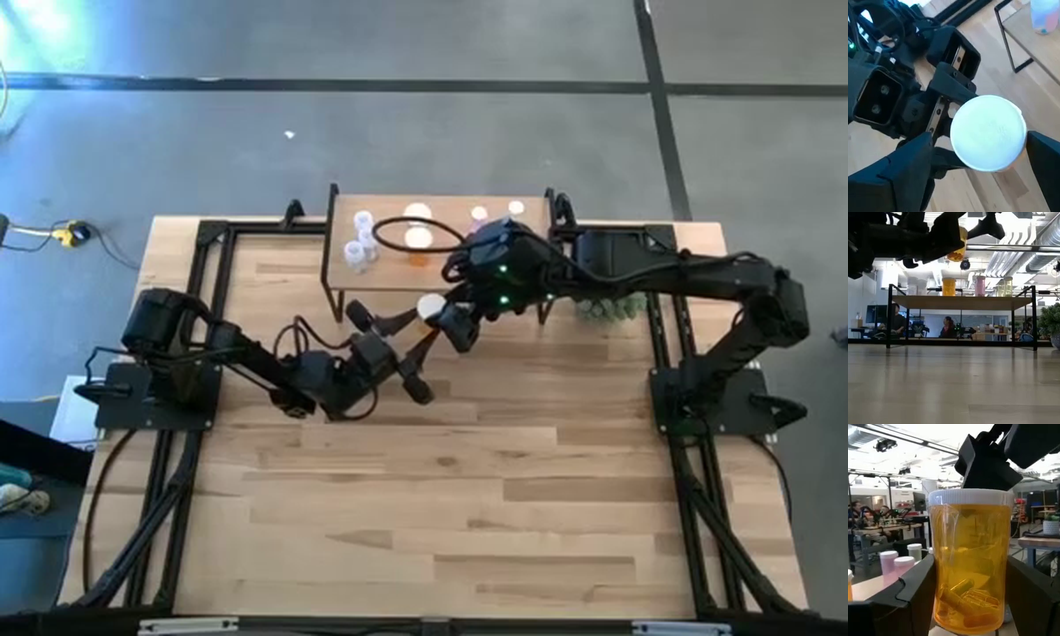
- Sideways move to line up with the white cap @ column 987, row 132, please. Tell me briefly.
- 0.003 m to the right, roughly.
- In the wrist image, what vertical offset does the white cap @ column 987, row 132 have from the end effector's pointing axis? Answer in a sentence.
- Nudge it 0.004 m up.
